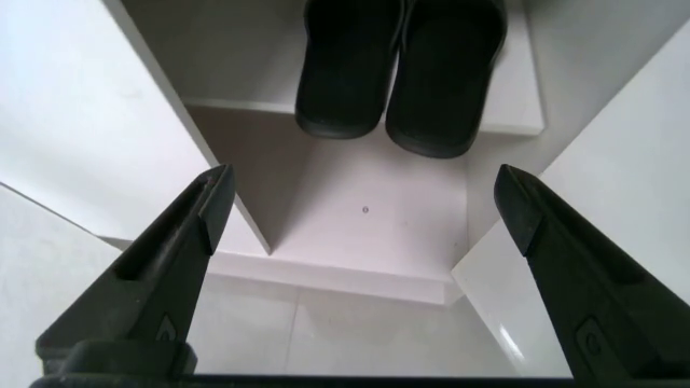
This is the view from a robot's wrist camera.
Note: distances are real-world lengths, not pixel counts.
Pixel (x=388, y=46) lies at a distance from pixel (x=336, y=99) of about 2.8 inches.
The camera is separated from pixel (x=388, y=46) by 12.1 inches.
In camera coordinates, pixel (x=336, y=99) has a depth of 11.3 inches.
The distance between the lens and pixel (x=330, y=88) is 11.5 inches.
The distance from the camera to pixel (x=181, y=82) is 12.6 inches.
